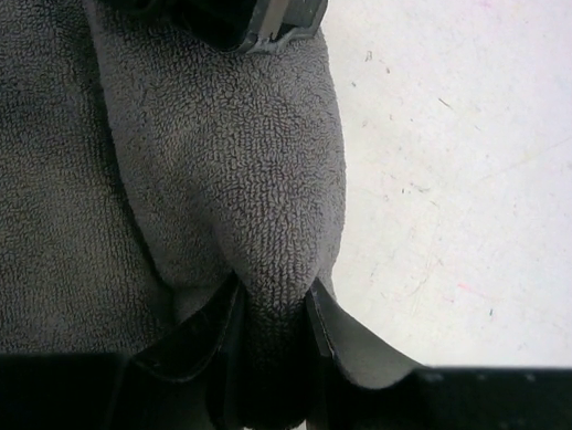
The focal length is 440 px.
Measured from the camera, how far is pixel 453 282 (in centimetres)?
27.4

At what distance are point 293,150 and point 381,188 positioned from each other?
12.6 cm

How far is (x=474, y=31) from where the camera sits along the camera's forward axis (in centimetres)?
29.0

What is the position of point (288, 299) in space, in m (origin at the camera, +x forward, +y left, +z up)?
(0.120, -0.001, -0.023)

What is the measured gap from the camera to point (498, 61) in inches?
11.91

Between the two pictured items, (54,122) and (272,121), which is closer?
(272,121)

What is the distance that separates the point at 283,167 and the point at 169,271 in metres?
0.058

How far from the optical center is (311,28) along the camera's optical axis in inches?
5.59

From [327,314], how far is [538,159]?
291 millimetres

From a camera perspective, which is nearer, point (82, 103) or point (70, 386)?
point (70, 386)

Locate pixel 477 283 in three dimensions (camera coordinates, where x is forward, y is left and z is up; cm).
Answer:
(28.6, -12.6, -4.5)

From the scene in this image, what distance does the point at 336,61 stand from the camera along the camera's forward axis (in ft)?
0.758

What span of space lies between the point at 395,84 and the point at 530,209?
151 millimetres

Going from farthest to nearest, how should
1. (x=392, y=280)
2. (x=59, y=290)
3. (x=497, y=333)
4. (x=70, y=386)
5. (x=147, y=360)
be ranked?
(x=497, y=333), (x=392, y=280), (x=59, y=290), (x=147, y=360), (x=70, y=386)

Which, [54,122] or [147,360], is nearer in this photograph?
[147,360]

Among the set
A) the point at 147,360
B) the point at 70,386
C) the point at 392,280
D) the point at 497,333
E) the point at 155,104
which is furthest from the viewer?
the point at 497,333

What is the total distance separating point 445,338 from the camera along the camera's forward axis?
26.9 cm

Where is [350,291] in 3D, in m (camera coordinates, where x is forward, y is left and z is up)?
(0.232, -0.035, -0.041)

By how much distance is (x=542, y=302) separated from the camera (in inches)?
12.77

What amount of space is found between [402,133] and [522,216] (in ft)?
0.420

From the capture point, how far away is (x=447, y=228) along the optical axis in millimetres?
272

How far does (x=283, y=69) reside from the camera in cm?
13.5
